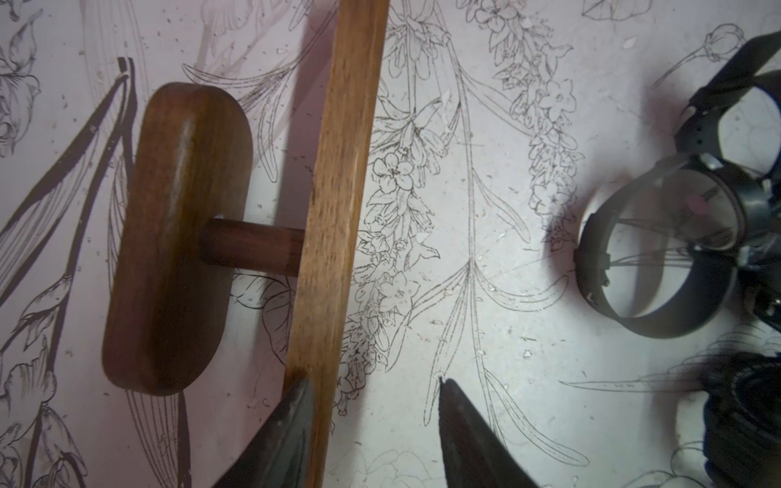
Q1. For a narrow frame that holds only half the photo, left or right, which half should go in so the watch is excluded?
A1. Left

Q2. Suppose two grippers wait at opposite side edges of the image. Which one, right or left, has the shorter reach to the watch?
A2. Right

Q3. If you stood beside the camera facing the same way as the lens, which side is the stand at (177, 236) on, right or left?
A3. Left

